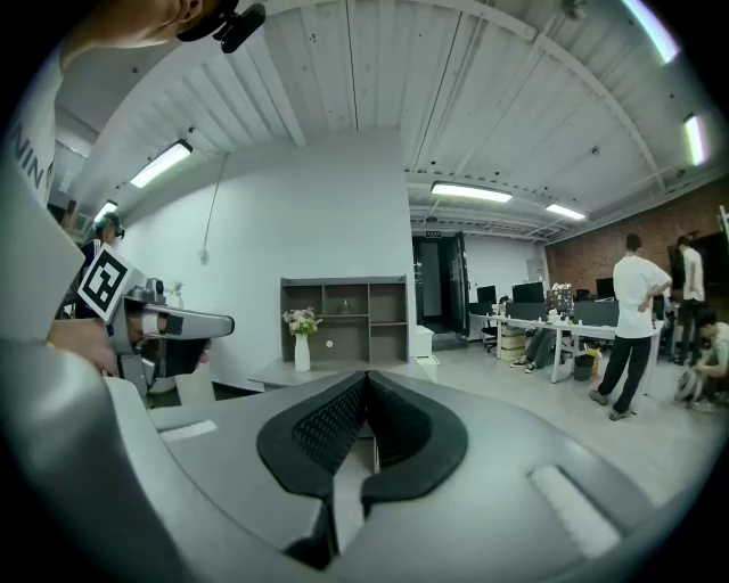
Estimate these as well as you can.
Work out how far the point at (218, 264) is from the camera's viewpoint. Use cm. 128.2 cm
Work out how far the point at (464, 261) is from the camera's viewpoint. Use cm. 337.2 cm
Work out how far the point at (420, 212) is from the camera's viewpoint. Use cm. 285.7 cm
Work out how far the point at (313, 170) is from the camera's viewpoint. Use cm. 134.2 cm
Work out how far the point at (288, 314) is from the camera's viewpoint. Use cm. 102.0 cm
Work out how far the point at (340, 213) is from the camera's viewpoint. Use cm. 129.9 cm
